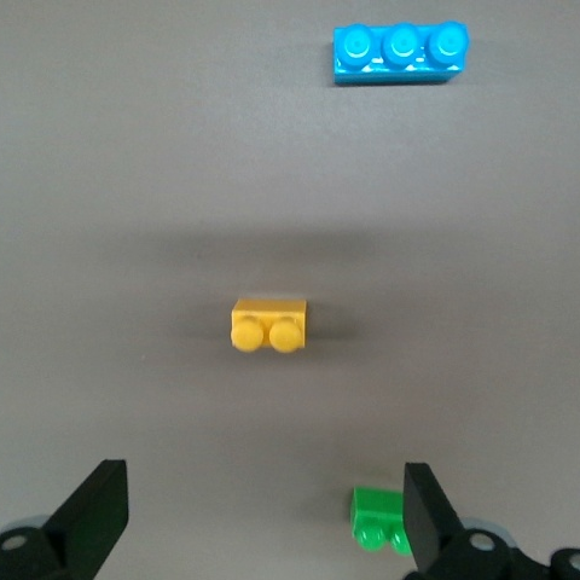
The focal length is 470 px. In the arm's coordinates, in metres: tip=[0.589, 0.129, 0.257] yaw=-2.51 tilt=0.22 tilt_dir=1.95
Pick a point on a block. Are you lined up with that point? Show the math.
Block: at (399, 53)
Spot straight below the gripper: (301, 275)
Offset right in the image ≈ 0.073 m
Offset up in the image ≈ 0.169 m
Image right, in the arm's axes = (cos(yaw), sin(yaw)) = (cos(-2.51), sin(-2.51)) = (-0.807, -0.590)
Image up, in the arm's axes = (-sin(yaw), cos(yaw)) = (0.590, -0.807)
Move = offset right × image right + offset up × image up = 0.073 × (-0.807, -0.590) + 0.169 × (0.590, -0.807) = (0.041, -0.179) m
Target = tip + move = (0.589, 0.129) + (0.041, -0.179) = (0.630, -0.050) m
Length of the move = √(0.041² + (-0.179)²) = 0.184 m
Lined up (within 0.02 m)? 0.184 ≥ 0.02, so no
